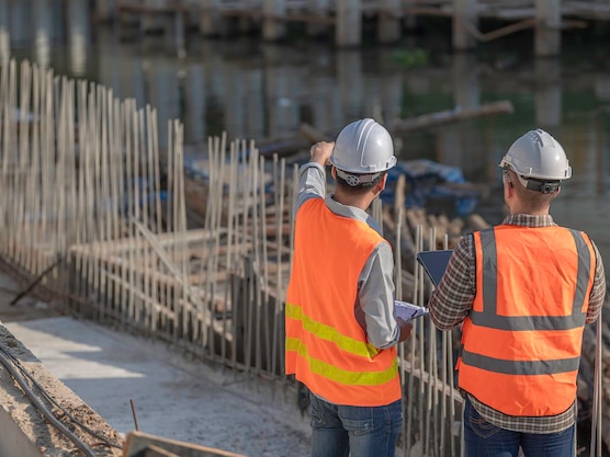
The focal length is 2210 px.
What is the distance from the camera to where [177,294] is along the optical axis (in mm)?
14886

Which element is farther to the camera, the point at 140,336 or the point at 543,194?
the point at 140,336

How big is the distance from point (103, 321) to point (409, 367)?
221 inches

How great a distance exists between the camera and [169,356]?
1486 centimetres

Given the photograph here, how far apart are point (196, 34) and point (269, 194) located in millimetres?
41968

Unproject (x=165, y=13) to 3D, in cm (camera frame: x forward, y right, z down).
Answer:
(6389, -404, -621)

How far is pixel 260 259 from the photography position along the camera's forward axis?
13.5 meters

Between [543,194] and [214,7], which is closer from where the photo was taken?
[543,194]

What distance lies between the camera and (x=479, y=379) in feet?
24.3

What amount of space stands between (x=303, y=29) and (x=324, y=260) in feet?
179

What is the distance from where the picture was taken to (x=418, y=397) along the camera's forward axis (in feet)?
36.3

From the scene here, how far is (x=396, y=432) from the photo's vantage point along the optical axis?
25.5 feet

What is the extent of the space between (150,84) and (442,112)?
1036cm

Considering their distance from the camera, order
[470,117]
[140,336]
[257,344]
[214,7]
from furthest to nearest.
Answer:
[214,7] > [470,117] > [140,336] > [257,344]

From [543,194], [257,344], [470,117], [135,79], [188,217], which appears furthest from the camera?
[135,79]

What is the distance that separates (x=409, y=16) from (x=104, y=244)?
4420 cm

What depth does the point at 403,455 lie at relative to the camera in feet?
37.7

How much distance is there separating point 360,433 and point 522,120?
94.0ft

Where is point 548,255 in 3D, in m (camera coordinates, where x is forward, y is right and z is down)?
(7.24, 0.80, 0.09)

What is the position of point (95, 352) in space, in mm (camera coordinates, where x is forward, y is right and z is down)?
(14627, -1383, 820)

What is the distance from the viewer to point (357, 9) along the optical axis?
52.8 meters

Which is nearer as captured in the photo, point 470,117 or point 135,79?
point 470,117

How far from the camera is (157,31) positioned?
63.5 m
